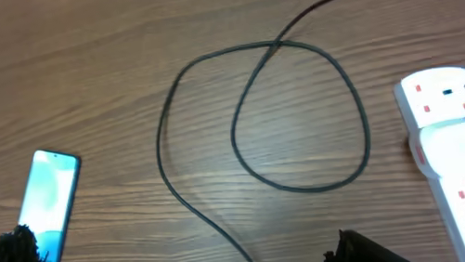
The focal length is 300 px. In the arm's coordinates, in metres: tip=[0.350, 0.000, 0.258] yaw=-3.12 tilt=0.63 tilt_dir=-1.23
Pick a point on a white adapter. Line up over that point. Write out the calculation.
White adapter: at (445, 109)
Spot straight below the gripper: (244, 201)
Offset right in the picture: about 0.201 m
Offset up in the picture: about 0.094 m
Picture right, in the arm's axes = (cos(yaw), sin(yaw)) = (cos(-3.12), sin(-3.12)) = (-1.000, -0.022)
Picture up, in the arm's axes = (-sin(yaw), cos(yaw)) = (0.022, -1.000)
Move = offset right * picture right + offset up * picture up = 0.201 * (-1.000, -0.022) + 0.094 * (0.022, -1.000) = (-0.199, -0.098) m
Target = tip + move = (0.350, 0.000) + (-0.199, -0.098) = (0.151, -0.098) m
Distance to move = sqrt((-0.199)^2 + (-0.098)^2) = 0.222 m
Lined up before moving (within 0.02 m)? 0.222 >= 0.02, so no
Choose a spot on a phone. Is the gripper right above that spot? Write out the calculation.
Phone: at (52, 178)
Spot straight below the gripper: (244, 201)
Offset right in the picture: about -0.260 m
Offset up in the picture: about 0.027 m
Picture right, in the arm's axes = (cos(yaw), sin(yaw)) = (cos(-3.12), sin(-3.12)) = (-1.000, -0.022)
Picture up, in the arm's axes = (-sin(yaw), cos(yaw)) = (0.022, -1.000)
Move = offset right * picture right + offset up * picture up = -0.260 * (-1.000, -0.022) + 0.027 * (0.022, -1.000) = (0.261, -0.021) m
Target = tip + move = (0.350, 0.000) + (0.261, -0.021) = (0.611, -0.021) m
Distance to move = sqrt(0.261^2 + (-0.021)^2) = 0.262 m
Lined up (within 0.02 m)? 0.262 >= 0.02, so no
